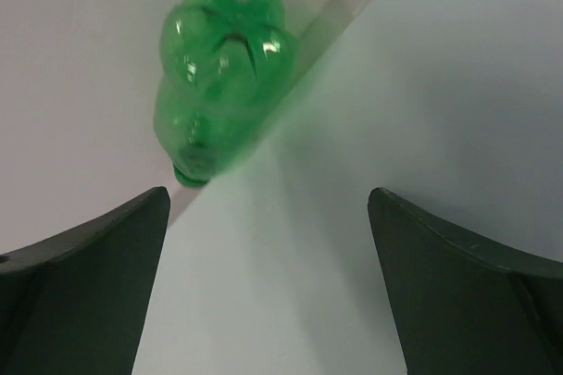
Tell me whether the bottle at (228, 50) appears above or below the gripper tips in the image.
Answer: above
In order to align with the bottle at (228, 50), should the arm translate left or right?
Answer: left
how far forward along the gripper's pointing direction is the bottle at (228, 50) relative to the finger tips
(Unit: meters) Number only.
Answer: 0.04
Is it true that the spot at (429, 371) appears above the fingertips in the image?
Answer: no
